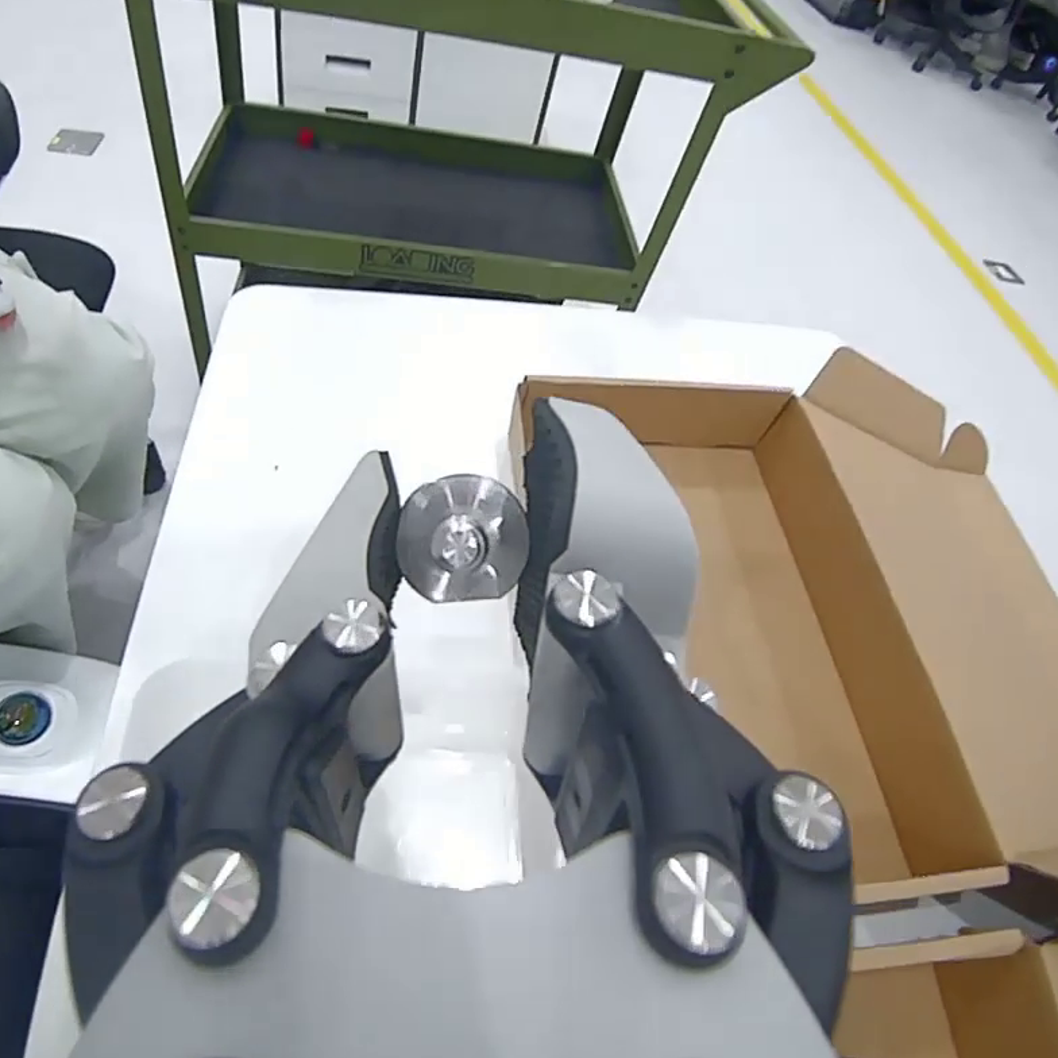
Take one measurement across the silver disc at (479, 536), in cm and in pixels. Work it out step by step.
Real size ≈ 2.2 cm
Opposite edges: (395, 542), (526, 534)
Size in pixels = √((526 − 395)² + (542 − 534)²) = 131 px
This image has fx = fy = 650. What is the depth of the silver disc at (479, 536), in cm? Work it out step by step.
Distance from the camera = focal length × real size / size in pixels = 650 × 2.2 / 131 = 10.9 cm
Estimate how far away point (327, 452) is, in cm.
48.1
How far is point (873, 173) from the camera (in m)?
2.34
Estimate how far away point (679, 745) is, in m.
0.07
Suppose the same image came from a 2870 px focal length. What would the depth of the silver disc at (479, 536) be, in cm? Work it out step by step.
Distance from the camera = focal length × real size / size in pixels = 2870 × 2.2 / 131 = 48.2 cm
